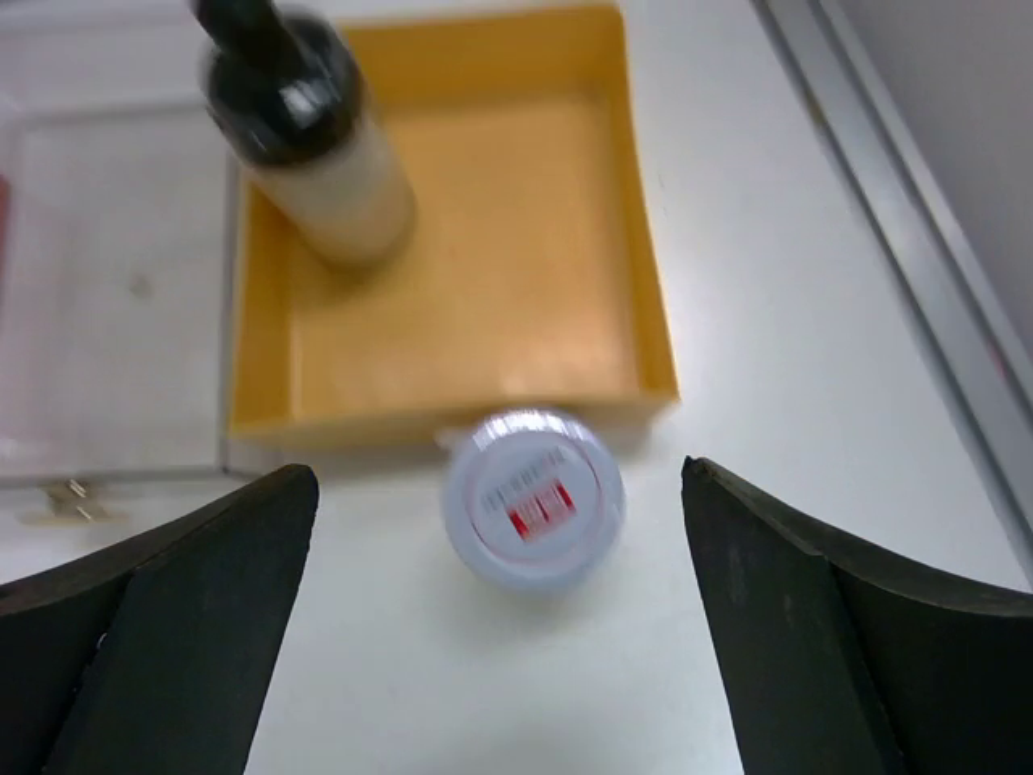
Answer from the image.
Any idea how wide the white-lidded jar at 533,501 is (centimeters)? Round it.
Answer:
6 cm
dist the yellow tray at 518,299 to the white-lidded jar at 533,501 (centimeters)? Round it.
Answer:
15 cm
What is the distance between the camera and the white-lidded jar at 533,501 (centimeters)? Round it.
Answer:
21 cm
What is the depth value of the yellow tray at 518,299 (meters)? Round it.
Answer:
0.33 m
